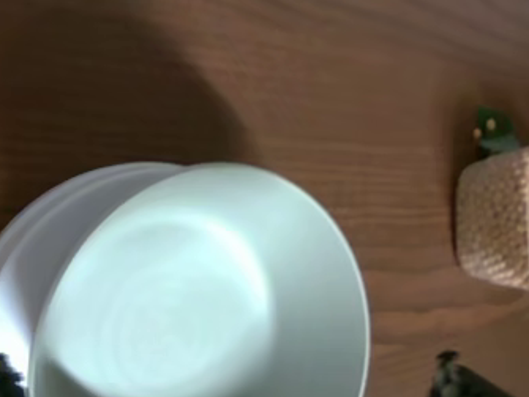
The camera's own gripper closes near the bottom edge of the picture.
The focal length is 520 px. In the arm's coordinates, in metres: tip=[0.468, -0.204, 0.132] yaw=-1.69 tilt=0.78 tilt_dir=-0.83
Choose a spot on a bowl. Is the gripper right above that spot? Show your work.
Bowl: pixel (193, 329)
Going straight down, the gripper lands at: (74, 333)
Gap right in the image ≈ 0.047 m
Gap up in the image ≈ -0.001 m
Image right, in the arm's axes = (cos(yaw), sin(yaw)) = (cos(-1.69), sin(-1.69)) = (-0.119, -0.993)
Image up, in the arm's axes = (-sin(yaw), cos(yaw)) = (0.993, -0.119)
Move = gap right × image right + gap up × image up = 0.047 × (-0.119, -0.993) + (-0.001) × (0.993, -0.119) = (-0.007, -0.047) m
New position = tip + move = (0.468, -0.204) + (-0.007, -0.047) = (0.461, -0.251) m
Length of the move = √((-0.007)² + (-0.047)²) = 0.048 m
Lined up (within 0.02 m)? 0.048 ≥ 0.02, so no
